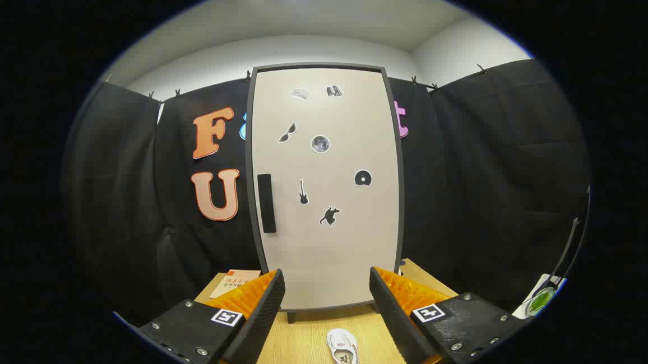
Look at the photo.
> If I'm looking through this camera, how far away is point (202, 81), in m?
roughly 0.861 m
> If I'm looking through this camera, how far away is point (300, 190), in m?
roughly 0.397 m
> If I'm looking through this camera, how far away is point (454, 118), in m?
roughly 0.951 m
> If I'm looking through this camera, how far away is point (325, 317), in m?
roughly 0.481 m
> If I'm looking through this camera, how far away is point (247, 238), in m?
roughly 0.873 m
